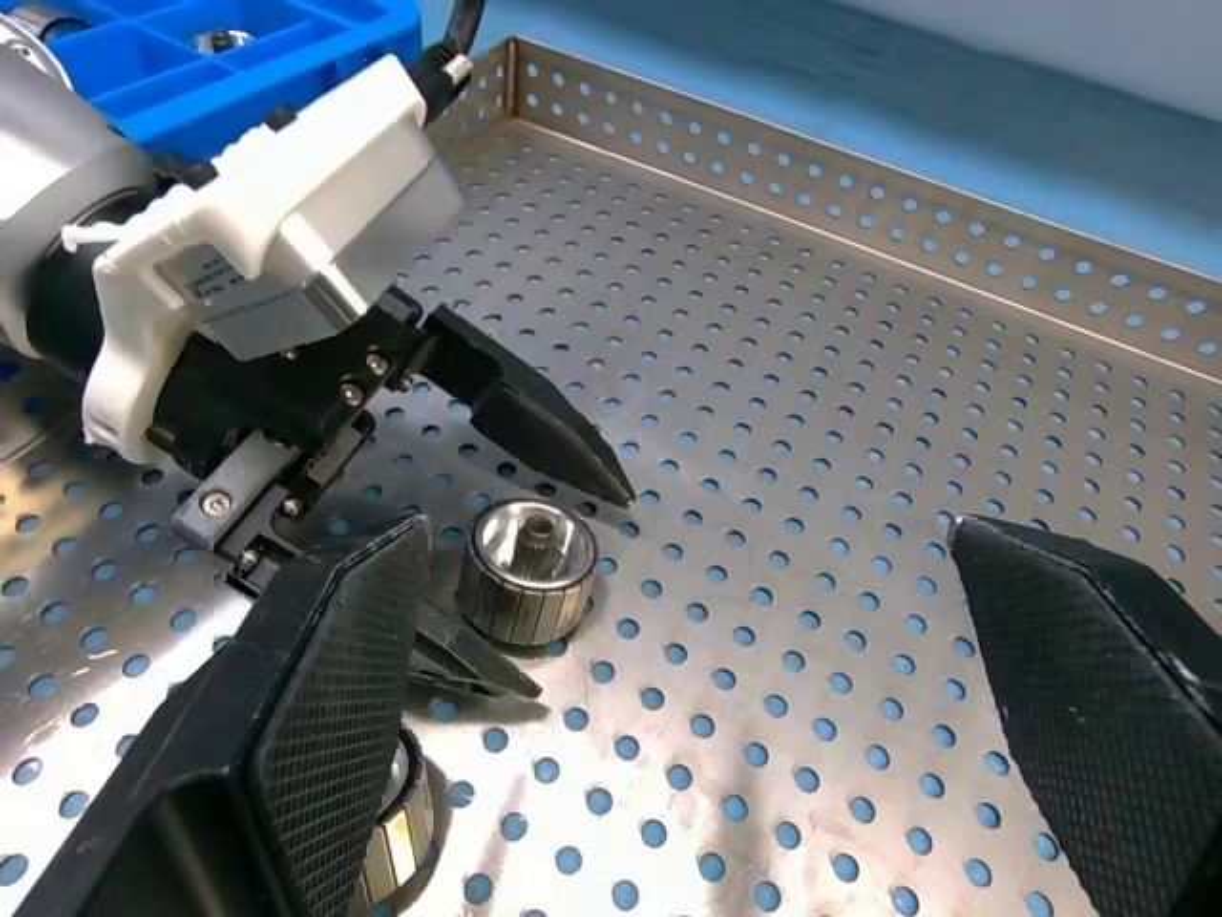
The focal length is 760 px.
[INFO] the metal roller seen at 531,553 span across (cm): 3.4
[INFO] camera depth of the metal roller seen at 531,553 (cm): 19.6
